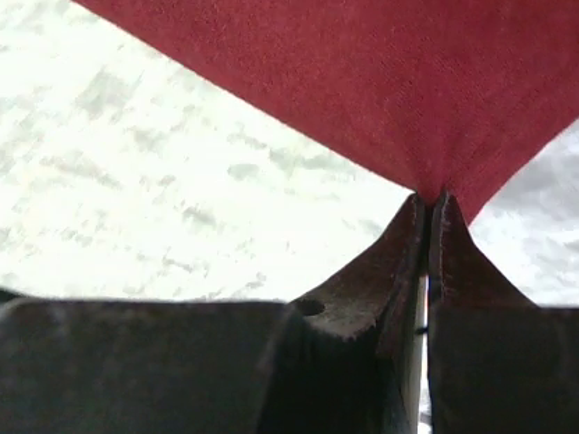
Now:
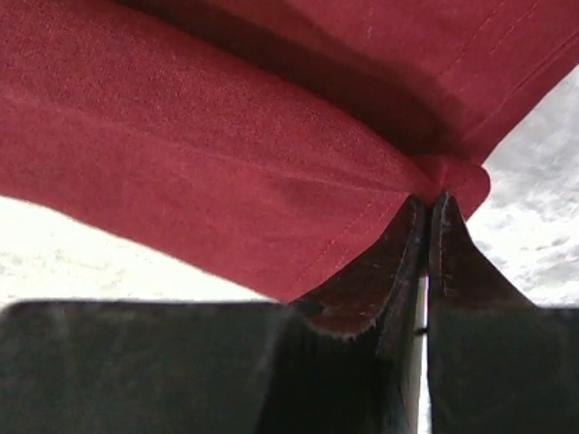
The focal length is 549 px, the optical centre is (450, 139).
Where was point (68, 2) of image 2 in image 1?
out of view
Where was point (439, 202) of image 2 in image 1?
on the gripper
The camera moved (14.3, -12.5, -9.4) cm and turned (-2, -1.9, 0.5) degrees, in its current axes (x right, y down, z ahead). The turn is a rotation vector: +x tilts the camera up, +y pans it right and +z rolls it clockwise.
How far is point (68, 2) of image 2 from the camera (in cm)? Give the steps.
Match in image 1: out of view, so can't triangulate
Depth by eye ~ 13.0 cm
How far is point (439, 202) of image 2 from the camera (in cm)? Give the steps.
Match in image 1: it moves with the camera, so can't triangulate
Depth by eye ~ 13.6 cm
